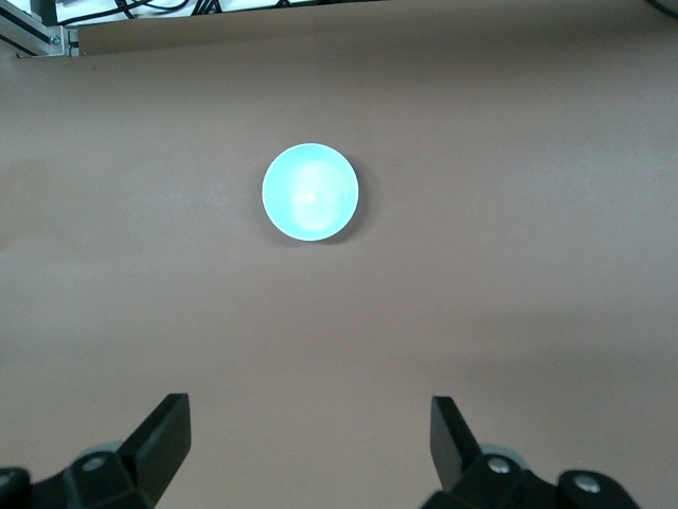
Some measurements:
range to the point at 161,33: 22 in
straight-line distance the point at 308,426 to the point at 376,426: 4 in
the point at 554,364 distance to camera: 21 in
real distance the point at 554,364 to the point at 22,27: 32 in
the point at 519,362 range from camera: 21 in
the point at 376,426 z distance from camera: 22 in
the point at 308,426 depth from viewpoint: 22 in
